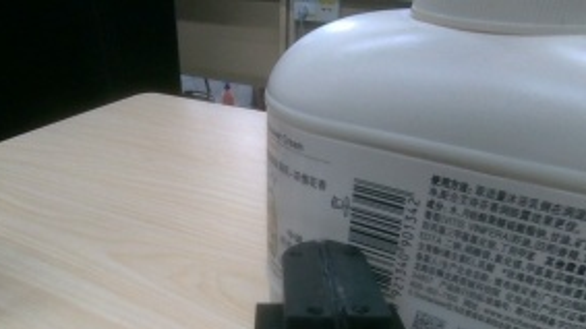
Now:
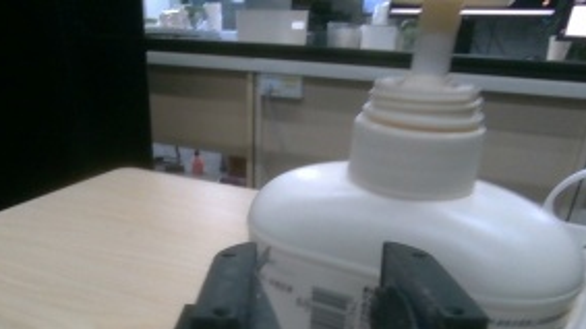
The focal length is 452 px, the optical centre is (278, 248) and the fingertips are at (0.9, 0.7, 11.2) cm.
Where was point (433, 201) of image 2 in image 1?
[555, 37]
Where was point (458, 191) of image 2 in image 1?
out of view
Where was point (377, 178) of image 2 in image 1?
[465, 5]
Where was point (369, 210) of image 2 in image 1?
[449, 57]
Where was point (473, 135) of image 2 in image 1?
out of view
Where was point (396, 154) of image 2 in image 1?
out of view
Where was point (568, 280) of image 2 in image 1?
out of view
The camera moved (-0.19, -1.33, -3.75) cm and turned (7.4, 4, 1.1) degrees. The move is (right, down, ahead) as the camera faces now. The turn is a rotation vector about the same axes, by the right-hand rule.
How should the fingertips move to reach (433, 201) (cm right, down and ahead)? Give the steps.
Same point in image 1: (555, 37)
Lens distortion: small
Without the rotation = (555, 37) rotated by (-7.4, -4, -1.1) degrees = (498, 106)
Parallax in y = 106 - 201 = -95 px
Pixels from centre = 106 - 248 = -142 px
Depth = (focal length * move down - pixels from centre * move ahead) / parallax = (452 * (-1.33) - (-142) * (-3.75)) / (-95) = (-601.16 - 532.5) / (-95) = -1133.66 / (-95) = 11.9 cm
Right of the camera = (x - centre x) * depth / focal length = (433 - 278) * 11.9 / 452 = 4.1 cm
Down from the camera = (y - centre y) * depth / focal length = (201 - 248) * 11.9 / 452 = -1.2 cm
Offset = (right, down, depth) - fingertips = (4.1, -1.2, 11.9) - (0.9, 0.7, 11.2) = (3.2, -1.9, 0.7) cm
Between the fingers? maybe
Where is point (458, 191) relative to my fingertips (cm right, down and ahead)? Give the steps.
Same point in image 1: out of view, so can't triangulate
Depth by eye ~ 12.0 cm
Right of the camera = (x - centre x) * depth / focal length = (458 - 278) * 12.0 / 452 = 4.8 cm
Down from the camera = (y - centre y) * depth / focal length = (191 - 248) * 12.0 / 452 = -1.5 cm
Offset = (right, down, depth) - fingertips = (4.8, -1.5, 12.0) - (0.9, 0.7, 11.2) = (3.9, -2.2, 0.8) cm
Between the fingers? no
